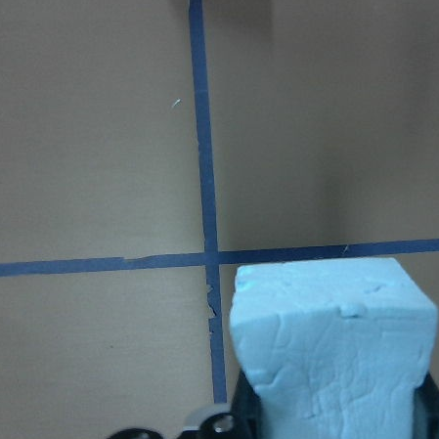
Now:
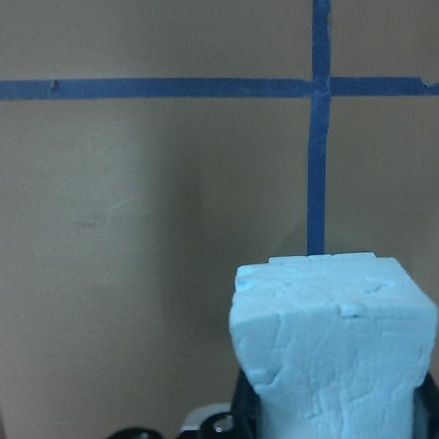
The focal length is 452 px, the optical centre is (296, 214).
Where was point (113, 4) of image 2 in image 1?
[391, 194]
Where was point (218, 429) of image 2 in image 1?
on the gripper
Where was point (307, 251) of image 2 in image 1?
out of view
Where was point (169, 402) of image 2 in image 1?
out of view
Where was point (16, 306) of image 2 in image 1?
hidden
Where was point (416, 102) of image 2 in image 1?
out of view
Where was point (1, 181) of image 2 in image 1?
hidden
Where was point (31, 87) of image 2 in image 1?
[331, 250]
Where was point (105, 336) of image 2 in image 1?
hidden
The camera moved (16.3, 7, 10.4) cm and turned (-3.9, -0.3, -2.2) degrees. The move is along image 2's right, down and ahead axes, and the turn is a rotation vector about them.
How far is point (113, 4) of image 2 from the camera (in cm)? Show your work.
In image 1: (391, 194)
Lens distortion: small
Corrected for the turn = (391, 194) rotated by (3.9, 0.3, 2.2) degrees = (395, 167)
Parallax in x = 395 − 113 = 282 px
Pixels from centre = 395 − 296 = 99 px
Depth = (focal length × move right − pixels from centre × move ahead) / parallax = (452 × 16.3 − 99 × 10.4) / 282 = (7367.6 − 1029.6) / 282 = 6338 / 282 = 22.5 cm
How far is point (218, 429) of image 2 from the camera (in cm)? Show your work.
In image 1: it moves with the camera, so can't triangulate
Estimated depth ≈ 10.9 cm
